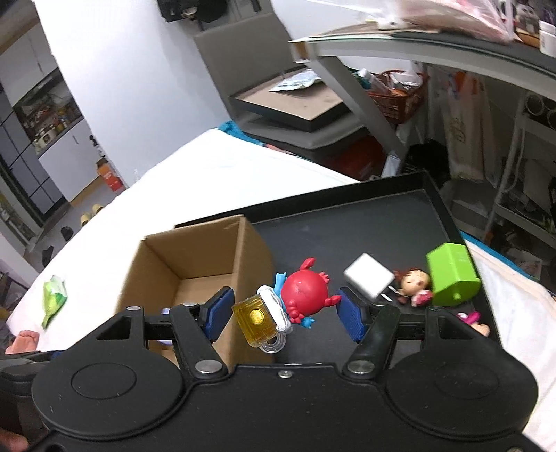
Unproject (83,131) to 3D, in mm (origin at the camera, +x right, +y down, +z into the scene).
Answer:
(-1947, -938, 1794)

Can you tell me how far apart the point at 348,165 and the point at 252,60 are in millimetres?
508

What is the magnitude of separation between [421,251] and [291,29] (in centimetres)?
95.4

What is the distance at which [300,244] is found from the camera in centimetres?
32.9

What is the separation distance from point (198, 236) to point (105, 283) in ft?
0.963

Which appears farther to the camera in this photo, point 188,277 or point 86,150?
point 86,150

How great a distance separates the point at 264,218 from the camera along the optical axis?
370mm

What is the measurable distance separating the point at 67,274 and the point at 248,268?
0.576 meters

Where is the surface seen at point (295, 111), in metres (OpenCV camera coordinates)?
(0.027, -0.312, 0.638)

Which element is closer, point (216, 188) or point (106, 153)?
point (216, 188)

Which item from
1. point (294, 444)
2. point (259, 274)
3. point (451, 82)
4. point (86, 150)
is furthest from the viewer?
point (86, 150)

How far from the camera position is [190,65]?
1.281m

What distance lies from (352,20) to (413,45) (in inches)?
23.45

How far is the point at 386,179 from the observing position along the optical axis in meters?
0.320

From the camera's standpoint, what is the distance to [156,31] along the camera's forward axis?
1.033 meters

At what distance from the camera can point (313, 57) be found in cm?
32.3

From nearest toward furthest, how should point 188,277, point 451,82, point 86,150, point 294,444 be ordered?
point 294,444, point 188,277, point 451,82, point 86,150

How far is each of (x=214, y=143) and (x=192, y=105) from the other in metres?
1.030

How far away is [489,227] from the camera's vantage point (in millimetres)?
526

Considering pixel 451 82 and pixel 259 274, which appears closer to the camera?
pixel 259 274

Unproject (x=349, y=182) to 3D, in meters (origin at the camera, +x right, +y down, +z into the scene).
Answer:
(0.097, -0.071, 0.379)

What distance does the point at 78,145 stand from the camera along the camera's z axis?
5.961ft

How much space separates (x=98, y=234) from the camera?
1.763 feet
